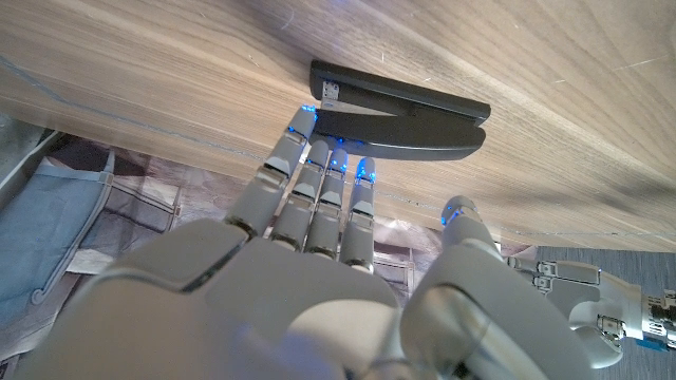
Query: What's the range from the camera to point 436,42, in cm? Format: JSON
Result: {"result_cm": 15}
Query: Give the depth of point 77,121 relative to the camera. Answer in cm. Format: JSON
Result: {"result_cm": 45}
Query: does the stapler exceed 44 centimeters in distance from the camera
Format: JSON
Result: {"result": false}
